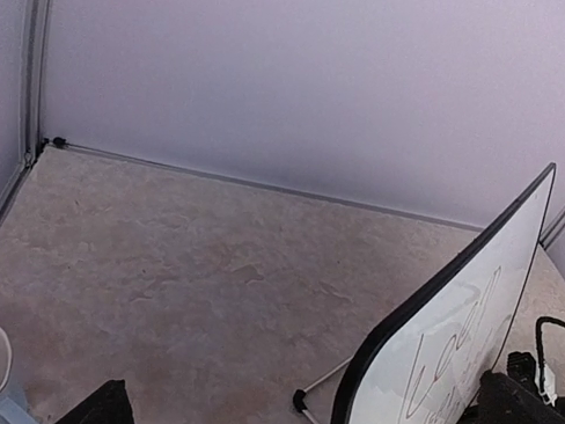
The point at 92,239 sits 48 cm from the camera.
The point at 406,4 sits 54 cm from the camera.
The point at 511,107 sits 68 cm from the camera.
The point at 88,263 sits 45 cm from the camera.
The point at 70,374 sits 34 cm from the camera.
